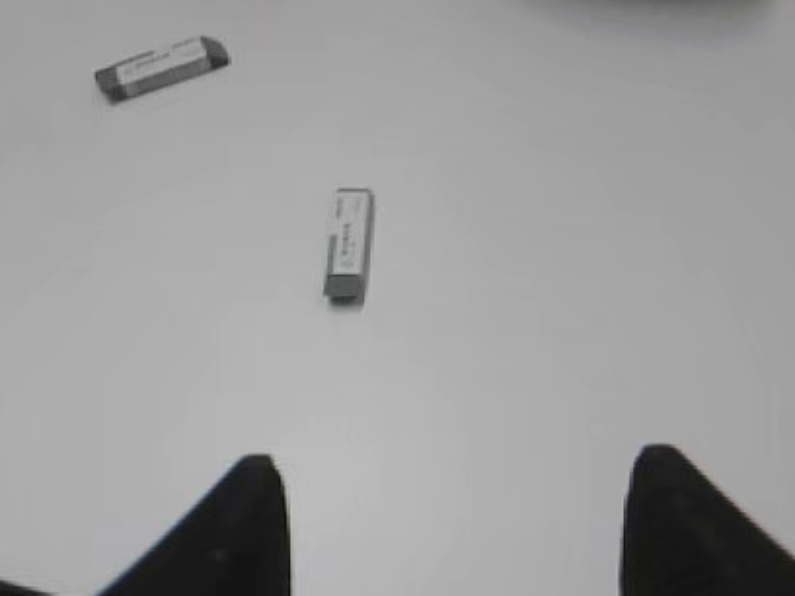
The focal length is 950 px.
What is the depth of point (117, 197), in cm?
44.0
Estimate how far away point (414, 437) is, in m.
0.375
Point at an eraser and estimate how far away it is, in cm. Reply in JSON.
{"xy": [189, 59], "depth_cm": 47.2}
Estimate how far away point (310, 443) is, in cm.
37.4
